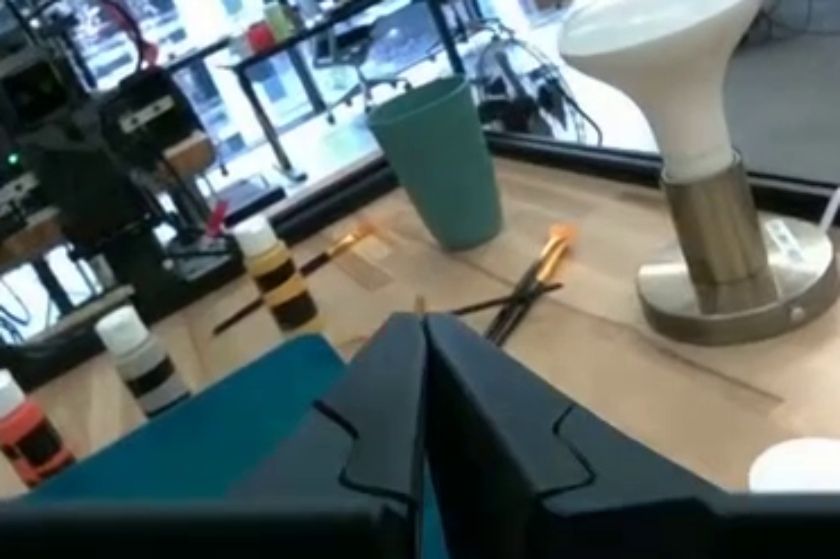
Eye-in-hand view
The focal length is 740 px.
Question: Specify the displacement of the fingertips to the orange-red bottle at (x=23, y=433), resolved along the gripper's left-right, up-down and forward-back axes.
A: right by 22.8 centimeters, up by 23.2 centimeters and forward by 29.3 centimeters
B: left by 22.8 centimeters, up by 23.2 centimeters and forward by 29.3 centimeters
C: left by 22.8 centimeters, down by 23.2 centimeters and forward by 29.3 centimeters
D: right by 22.8 centimeters, down by 23.2 centimeters and forward by 29.3 centimeters
Answer: C

